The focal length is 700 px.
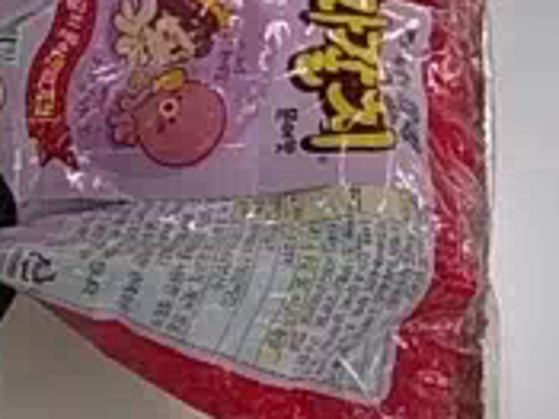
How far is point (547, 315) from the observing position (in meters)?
0.340

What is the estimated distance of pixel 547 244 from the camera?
1.214 ft

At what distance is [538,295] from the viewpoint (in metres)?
0.346

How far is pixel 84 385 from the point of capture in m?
0.254

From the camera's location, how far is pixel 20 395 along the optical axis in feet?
0.802

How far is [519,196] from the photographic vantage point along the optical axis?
15.17 inches

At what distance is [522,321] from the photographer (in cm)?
33.3
